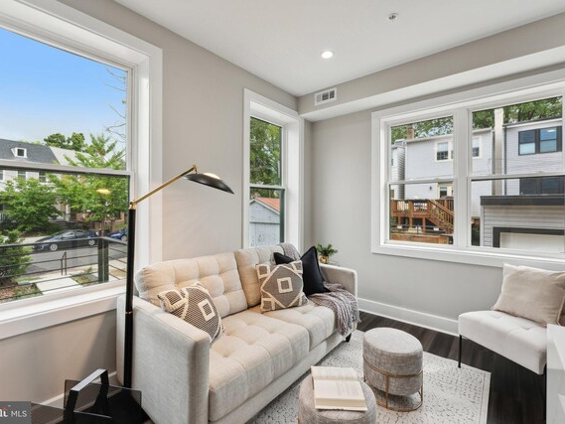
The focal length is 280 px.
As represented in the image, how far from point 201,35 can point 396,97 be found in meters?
2.15

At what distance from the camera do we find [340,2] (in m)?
2.01

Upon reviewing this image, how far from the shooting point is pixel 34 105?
1.82 meters

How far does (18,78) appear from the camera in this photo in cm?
176

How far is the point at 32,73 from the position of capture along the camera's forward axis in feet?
5.96

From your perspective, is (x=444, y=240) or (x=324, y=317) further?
(x=444, y=240)

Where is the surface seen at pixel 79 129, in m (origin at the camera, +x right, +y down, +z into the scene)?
(-1.48, -0.60, 2.02)

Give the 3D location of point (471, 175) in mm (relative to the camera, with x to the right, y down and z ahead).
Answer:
(1991, -389, 2959)

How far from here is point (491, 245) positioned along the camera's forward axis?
287cm

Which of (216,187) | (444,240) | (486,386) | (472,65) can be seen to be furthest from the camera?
(444,240)

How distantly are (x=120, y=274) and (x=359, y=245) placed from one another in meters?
2.69

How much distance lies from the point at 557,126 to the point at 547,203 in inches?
27.6

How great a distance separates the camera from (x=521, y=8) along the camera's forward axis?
209 centimetres

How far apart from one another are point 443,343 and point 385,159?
2118 mm

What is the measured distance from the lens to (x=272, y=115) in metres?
3.56

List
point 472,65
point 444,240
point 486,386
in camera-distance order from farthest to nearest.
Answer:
1. point 444,240
2. point 472,65
3. point 486,386

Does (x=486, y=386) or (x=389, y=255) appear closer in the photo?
(x=486, y=386)

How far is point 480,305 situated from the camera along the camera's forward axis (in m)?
2.78

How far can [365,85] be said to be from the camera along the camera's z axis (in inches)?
124

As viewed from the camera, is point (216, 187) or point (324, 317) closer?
point (216, 187)

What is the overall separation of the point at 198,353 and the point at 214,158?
1.84 meters

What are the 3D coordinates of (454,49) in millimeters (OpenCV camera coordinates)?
(1593, -1513, 2599)

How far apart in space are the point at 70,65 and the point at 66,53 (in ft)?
0.25
